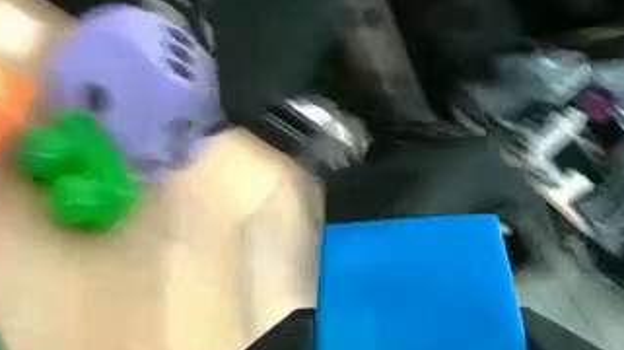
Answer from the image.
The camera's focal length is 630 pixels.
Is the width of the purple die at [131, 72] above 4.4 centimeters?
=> yes
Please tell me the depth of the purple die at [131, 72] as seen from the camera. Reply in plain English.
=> The depth of the purple die at [131, 72] is 34.7 centimeters.
